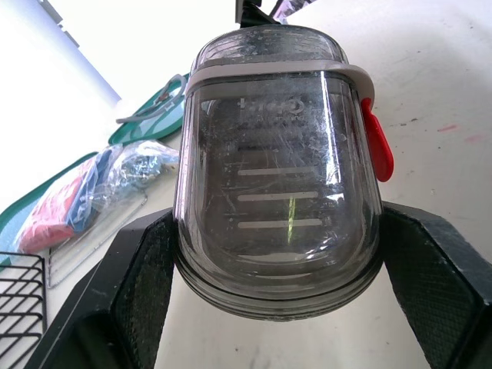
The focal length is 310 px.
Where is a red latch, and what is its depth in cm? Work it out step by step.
Position in the image: (376, 146)
Edge pixels: (367, 98), (387, 180)
Size in the image = √((387 − 367)² + (180 − 98)²) = 84 px
Physical size ≈ 3.0 cm
Distance from the camera = focal length × physical size ÷ size in the image = 310 × 3.0 ÷ 84 = 11.1 cm
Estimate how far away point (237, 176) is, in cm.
9.2
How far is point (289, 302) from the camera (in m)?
0.079
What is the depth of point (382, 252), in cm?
9.1
